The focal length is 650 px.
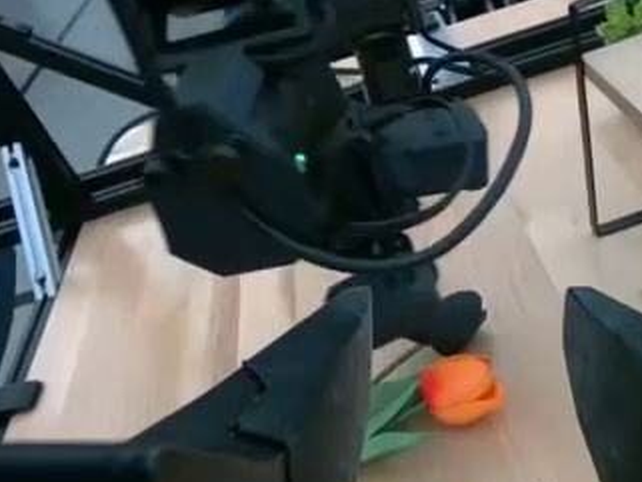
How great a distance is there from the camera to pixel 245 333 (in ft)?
1.673

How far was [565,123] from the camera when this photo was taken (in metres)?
0.565

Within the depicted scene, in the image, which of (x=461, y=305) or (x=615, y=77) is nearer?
(x=615, y=77)

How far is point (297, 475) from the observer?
2.49 inches

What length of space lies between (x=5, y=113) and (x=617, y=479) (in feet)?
2.173

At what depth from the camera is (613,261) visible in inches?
17.04

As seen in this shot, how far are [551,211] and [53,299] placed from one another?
45.3cm

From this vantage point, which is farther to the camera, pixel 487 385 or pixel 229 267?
pixel 487 385

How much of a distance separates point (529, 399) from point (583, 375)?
12.26 inches

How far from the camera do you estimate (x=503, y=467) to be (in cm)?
35.8

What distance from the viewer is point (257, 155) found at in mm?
230

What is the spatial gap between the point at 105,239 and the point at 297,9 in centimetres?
48.1

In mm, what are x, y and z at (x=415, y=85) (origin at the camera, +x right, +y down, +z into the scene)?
(97, -159, 645)

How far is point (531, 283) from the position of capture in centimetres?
44.5

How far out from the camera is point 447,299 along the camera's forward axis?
0.417 m

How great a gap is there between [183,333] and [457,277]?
0.725 ft

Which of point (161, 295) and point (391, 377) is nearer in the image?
point (391, 377)

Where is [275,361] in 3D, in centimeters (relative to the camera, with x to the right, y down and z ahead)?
(-0.5, 1.4, 7.8)

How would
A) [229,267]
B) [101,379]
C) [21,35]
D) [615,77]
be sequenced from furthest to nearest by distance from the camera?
[21,35]
[101,379]
[615,77]
[229,267]

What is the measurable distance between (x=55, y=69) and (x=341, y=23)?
261 millimetres

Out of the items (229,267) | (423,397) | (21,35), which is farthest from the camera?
(21,35)

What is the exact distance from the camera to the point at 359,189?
32.1 centimetres

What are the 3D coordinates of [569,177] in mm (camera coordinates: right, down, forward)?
(205, -52, 510)
